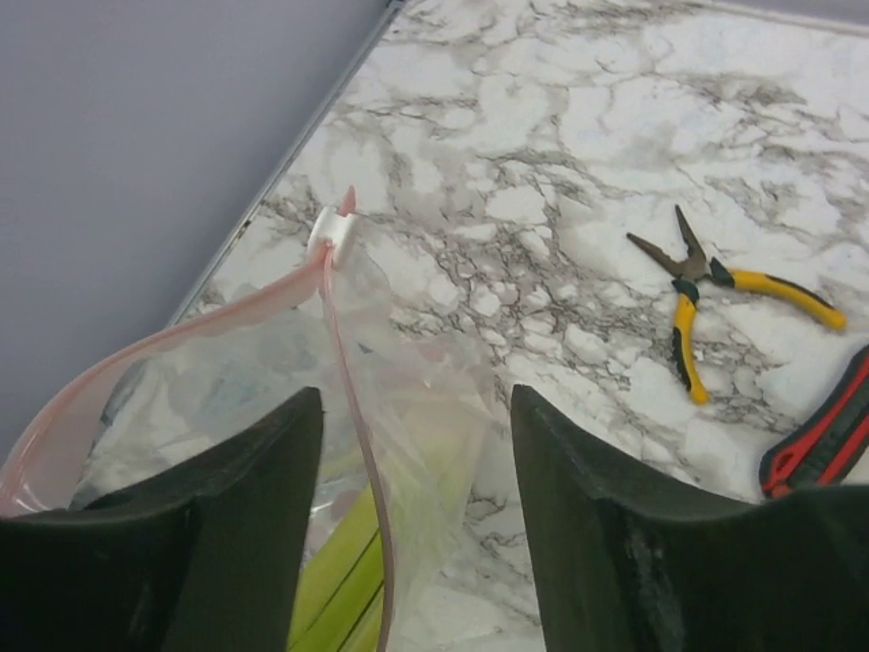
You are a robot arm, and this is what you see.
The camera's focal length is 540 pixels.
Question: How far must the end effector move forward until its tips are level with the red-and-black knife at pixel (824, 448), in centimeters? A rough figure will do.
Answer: about 8 centimeters

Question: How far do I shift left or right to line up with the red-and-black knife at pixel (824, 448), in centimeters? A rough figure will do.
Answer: right by 25 centimeters

